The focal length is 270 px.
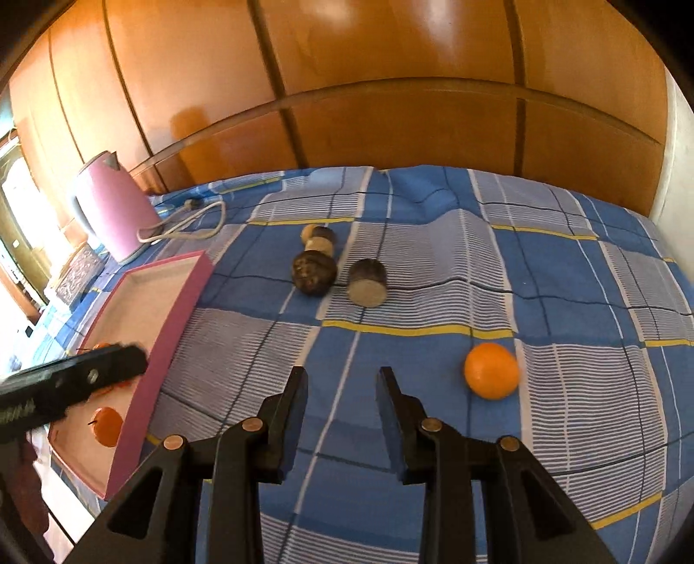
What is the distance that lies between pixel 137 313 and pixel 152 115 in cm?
46.6

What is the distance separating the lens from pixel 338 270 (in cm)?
24.9

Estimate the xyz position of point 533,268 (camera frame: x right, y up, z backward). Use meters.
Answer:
(0.197, 0.034, -0.221)

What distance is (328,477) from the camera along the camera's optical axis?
13.9 cm

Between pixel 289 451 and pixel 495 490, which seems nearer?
pixel 495 490

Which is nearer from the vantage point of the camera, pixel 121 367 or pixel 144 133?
pixel 121 367

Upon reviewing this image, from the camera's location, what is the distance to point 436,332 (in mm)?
198

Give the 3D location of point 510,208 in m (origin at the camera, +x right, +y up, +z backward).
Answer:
(0.220, 0.121, -0.282)

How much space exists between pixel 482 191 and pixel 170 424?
0.45m

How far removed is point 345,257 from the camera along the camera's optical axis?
0.29m

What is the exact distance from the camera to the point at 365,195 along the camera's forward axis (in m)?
0.34

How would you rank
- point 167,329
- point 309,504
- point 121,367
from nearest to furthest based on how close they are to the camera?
point 121,367, point 309,504, point 167,329

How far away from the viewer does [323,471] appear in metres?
0.14

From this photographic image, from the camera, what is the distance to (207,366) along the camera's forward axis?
0.22 metres

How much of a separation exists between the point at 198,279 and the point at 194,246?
0.13 m

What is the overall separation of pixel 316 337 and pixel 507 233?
245 millimetres

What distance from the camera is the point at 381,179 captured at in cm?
36.0
